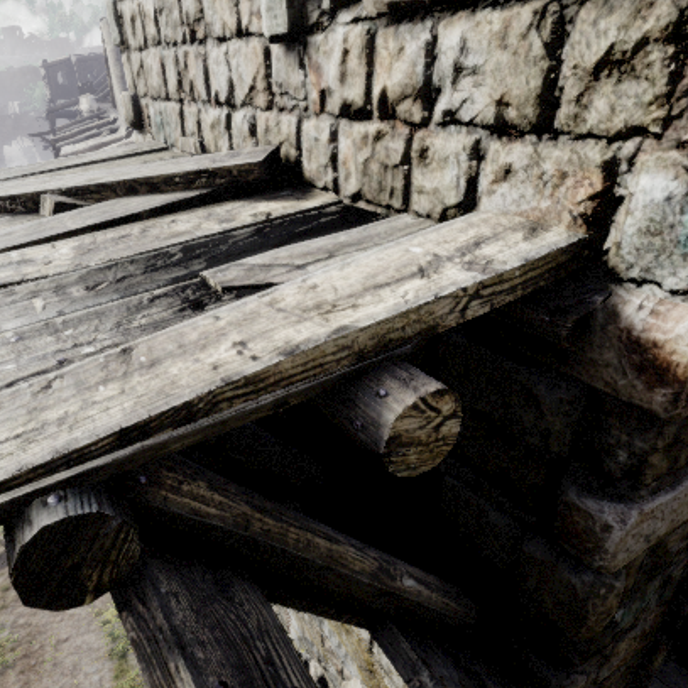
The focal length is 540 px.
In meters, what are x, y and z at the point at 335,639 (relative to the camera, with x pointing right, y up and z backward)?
(-0.11, -3.19, -5.65)

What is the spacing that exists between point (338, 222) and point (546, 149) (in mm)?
1067

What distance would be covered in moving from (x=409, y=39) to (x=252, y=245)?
109 centimetres

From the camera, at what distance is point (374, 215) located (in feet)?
9.61

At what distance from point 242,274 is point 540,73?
1263 mm

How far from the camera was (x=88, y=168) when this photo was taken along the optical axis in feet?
15.7

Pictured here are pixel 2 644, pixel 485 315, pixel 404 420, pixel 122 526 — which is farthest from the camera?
pixel 2 644

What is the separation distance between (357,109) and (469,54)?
2.45 feet

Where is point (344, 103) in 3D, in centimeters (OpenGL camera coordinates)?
(-2, 124, -294)

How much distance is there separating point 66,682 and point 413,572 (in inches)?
256

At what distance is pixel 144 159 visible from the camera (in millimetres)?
4971

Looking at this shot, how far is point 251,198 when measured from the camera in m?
3.27

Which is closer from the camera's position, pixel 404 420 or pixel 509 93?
pixel 404 420

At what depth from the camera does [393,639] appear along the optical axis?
2372mm

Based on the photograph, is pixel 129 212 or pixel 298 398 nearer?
pixel 298 398

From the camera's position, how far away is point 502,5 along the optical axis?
6.82 ft

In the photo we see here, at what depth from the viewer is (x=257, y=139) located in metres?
3.81

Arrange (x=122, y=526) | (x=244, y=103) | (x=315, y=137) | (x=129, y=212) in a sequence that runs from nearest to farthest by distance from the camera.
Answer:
1. (x=122, y=526)
2. (x=129, y=212)
3. (x=315, y=137)
4. (x=244, y=103)

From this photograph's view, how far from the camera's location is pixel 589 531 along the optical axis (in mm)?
2350

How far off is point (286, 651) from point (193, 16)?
4.30m

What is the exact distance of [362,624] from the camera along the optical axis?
7.64 ft

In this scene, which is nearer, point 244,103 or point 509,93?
point 509,93

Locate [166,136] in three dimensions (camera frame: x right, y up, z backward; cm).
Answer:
(-176, 203, -527)
